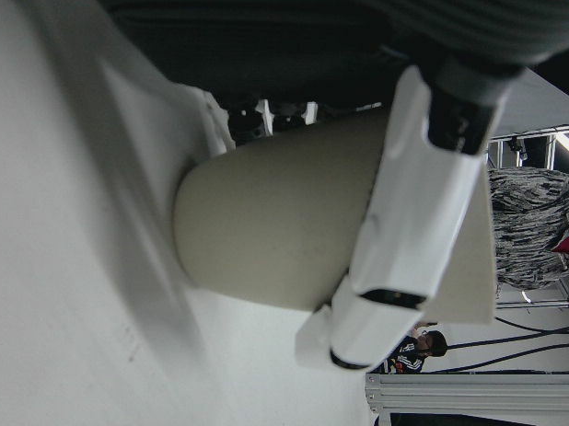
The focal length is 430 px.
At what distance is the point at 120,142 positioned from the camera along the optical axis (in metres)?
0.133

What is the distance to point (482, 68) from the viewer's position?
6.6cm

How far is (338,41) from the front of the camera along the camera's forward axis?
2.97 inches

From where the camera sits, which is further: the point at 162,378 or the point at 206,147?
the point at 206,147

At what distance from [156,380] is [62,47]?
0.343 feet

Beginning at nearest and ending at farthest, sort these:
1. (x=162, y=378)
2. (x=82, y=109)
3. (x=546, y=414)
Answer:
1. (x=82, y=109)
2. (x=162, y=378)
3. (x=546, y=414)

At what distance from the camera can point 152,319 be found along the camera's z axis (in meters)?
0.142

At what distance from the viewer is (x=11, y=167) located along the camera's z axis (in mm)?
94

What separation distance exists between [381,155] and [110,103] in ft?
0.285

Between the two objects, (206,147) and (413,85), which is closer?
(413,85)

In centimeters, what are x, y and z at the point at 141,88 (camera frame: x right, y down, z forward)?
(-4.9, -4.3, 14.7)

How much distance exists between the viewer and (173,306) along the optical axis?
15.6 centimetres

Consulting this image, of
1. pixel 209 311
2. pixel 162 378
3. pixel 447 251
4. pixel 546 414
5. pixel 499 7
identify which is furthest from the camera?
pixel 546 414

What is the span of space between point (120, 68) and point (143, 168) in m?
0.033

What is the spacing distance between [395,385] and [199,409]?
63.9 centimetres

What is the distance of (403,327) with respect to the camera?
92 millimetres

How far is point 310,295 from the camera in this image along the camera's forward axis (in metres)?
0.122

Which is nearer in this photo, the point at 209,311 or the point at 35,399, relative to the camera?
the point at 35,399

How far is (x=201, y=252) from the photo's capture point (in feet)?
0.471

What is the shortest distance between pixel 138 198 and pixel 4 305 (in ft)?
0.187

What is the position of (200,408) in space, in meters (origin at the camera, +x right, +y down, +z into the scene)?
(-0.033, 0.078, 0.168)

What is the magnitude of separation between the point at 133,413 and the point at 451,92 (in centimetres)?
12.3

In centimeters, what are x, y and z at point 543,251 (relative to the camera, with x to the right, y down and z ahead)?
(76.4, 11.4, 125.6)
